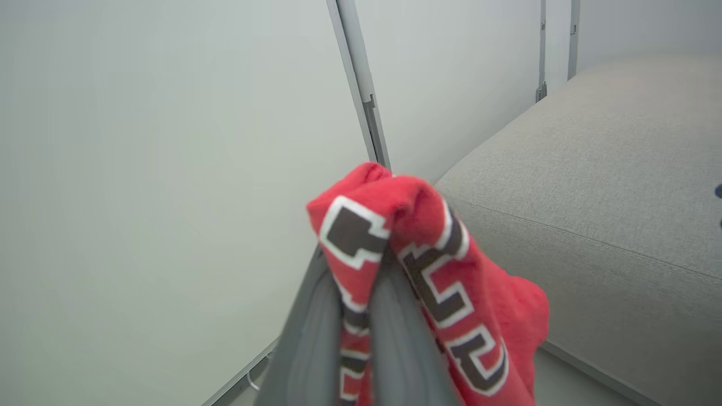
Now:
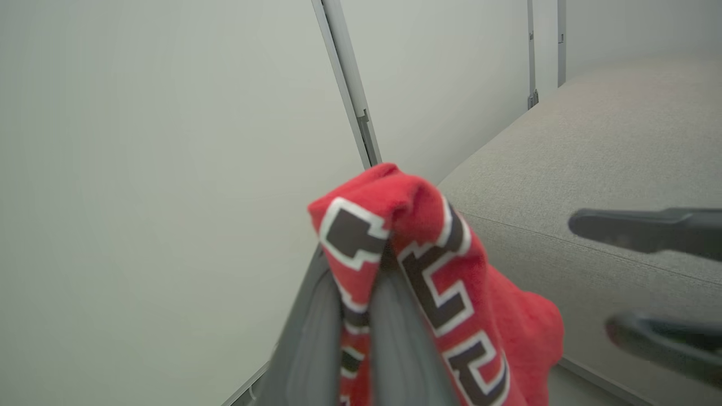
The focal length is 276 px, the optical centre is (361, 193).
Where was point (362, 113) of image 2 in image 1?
[368, 98]
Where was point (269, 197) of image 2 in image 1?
[271, 182]
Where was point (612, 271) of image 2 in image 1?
[626, 267]
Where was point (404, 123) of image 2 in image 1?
[411, 110]
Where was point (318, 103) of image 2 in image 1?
[323, 86]
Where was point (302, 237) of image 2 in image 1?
[303, 224]
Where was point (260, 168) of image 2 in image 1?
[263, 151]
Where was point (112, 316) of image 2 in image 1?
[108, 299]
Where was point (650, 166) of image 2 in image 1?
[667, 160]
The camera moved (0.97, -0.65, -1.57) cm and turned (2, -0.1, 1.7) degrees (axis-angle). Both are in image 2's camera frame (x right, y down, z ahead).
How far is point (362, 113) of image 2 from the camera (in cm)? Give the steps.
Same point in image 1: (368, 98)
Lens distortion: small
With the camera's turn undone = (368, 98) rotated by (-2, 0.1, -1.7) degrees = (366, 108)
Parallax in y = 108 - 113 = -5 px, too small to triangulate
Depth by eye: about 73.5 cm
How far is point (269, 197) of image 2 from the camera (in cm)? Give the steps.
Same point in image 1: (271, 182)
Lens distortion: small
With the camera's turn undone = (271, 182) rotated by (-2, 0.1, -1.7) degrees = (271, 194)
Parallax in y = 194 - 197 = -3 px, too small to triangulate
Depth by eye: about 59.8 cm
